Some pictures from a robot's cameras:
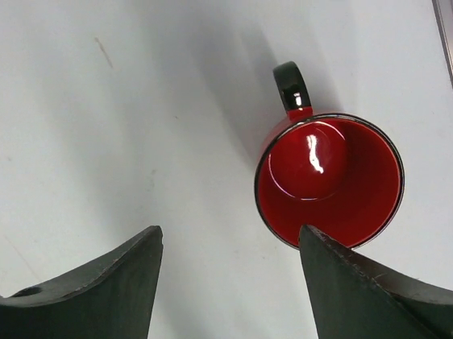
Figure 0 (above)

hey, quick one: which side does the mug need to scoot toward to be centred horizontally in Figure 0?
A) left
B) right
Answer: A
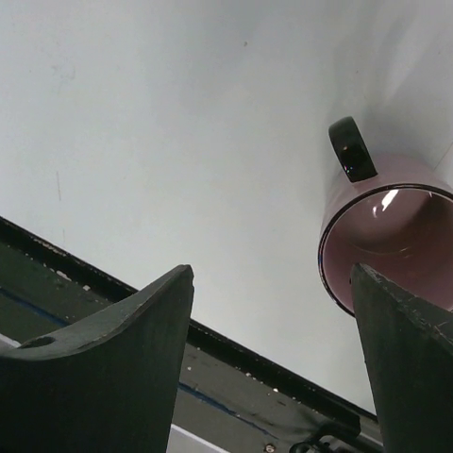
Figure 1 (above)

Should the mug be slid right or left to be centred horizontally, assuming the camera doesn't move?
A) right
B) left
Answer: B
